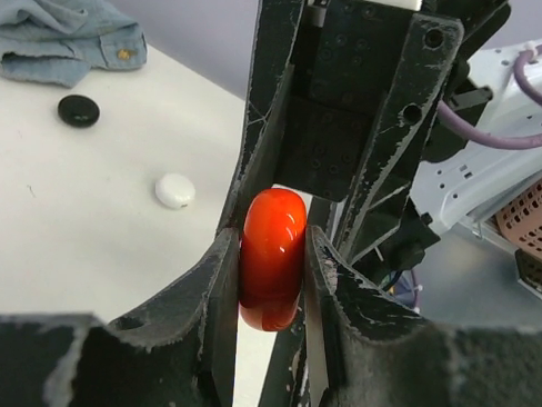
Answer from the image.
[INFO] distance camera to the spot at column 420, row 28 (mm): 171
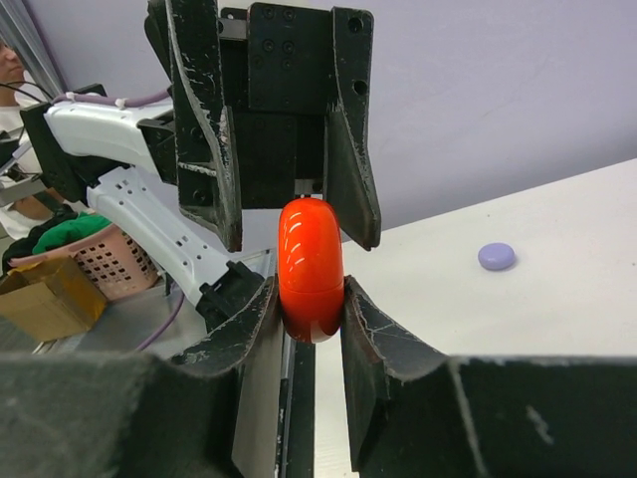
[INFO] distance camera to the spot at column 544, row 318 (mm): 461
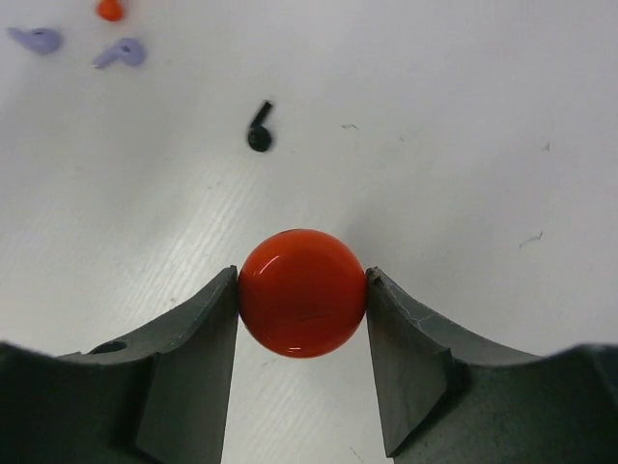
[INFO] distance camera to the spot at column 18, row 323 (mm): 247
